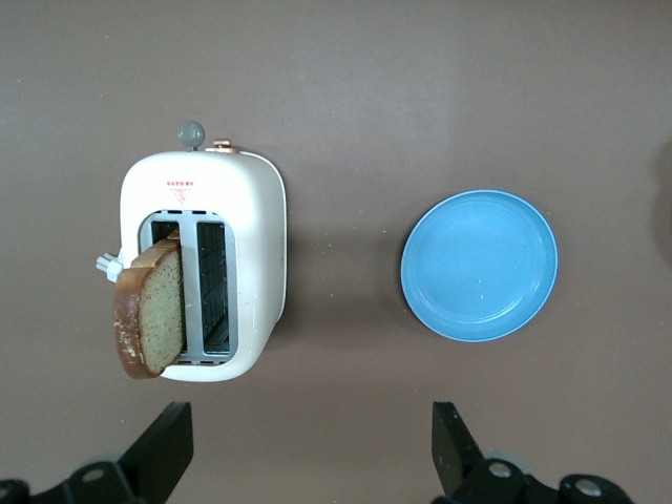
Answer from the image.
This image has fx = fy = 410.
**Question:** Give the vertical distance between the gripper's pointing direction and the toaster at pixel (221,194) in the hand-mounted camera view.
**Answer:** Up by 3.9 inches.

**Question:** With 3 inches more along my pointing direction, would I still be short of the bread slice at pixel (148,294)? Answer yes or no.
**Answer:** Yes.

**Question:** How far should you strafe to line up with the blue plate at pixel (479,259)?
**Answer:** Right by 7.5 inches.

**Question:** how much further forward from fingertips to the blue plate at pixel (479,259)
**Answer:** ~14.5 inches.

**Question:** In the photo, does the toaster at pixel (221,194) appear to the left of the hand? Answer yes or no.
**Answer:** Yes.

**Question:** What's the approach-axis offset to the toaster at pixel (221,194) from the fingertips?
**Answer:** ~8.0 inches.

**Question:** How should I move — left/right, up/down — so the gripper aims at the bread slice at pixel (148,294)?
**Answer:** Left by 5.6 inches, then up by 0.7 inches.

